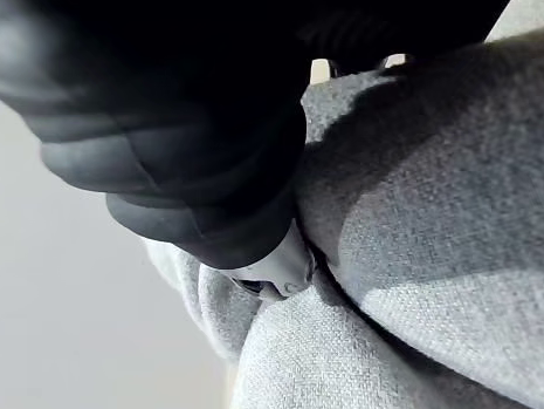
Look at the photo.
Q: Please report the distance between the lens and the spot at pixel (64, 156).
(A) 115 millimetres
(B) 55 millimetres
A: B
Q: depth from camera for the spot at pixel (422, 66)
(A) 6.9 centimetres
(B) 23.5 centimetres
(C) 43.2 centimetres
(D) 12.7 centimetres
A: A
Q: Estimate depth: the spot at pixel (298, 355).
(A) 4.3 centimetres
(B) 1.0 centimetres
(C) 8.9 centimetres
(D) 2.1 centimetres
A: C
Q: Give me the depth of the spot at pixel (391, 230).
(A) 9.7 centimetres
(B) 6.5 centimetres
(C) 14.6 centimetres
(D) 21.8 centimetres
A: B
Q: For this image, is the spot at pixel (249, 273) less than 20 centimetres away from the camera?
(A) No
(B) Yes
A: B
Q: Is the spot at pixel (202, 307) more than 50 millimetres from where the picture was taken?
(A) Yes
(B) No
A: A
